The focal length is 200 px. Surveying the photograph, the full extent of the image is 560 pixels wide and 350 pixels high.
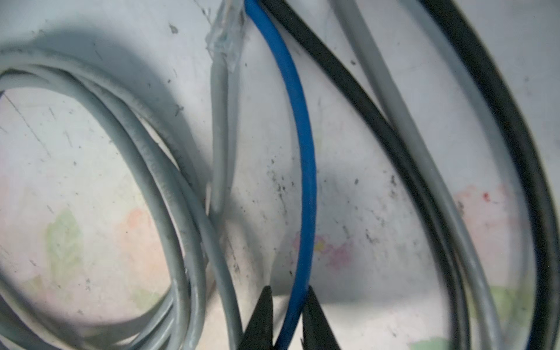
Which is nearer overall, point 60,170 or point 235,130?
point 235,130

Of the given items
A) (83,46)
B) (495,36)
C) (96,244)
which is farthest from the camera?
(96,244)

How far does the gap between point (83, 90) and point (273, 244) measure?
0.341 feet

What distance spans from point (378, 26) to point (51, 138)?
0.17m

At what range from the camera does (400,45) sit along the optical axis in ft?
0.24

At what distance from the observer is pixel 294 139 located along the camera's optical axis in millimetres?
87

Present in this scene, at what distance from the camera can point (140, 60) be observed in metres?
0.09

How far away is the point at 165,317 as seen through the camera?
0.373 feet

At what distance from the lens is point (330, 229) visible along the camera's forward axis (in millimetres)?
91

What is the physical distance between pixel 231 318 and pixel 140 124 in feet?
0.28

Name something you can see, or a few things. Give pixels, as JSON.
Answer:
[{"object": "blue cable", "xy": [302, 152]}]

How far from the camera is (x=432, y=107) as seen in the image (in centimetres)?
7.5

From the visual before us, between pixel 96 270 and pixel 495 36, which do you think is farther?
pixel 96 270

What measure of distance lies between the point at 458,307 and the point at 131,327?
17.7 cm

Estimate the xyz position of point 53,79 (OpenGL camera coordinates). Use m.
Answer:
(-0.100, 0.042, -0.085)

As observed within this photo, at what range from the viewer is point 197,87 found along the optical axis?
9.0cm

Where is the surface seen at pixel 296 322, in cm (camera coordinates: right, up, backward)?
(0.5, -5.6, -8.5)

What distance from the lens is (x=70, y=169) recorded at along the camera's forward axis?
0.11 metres
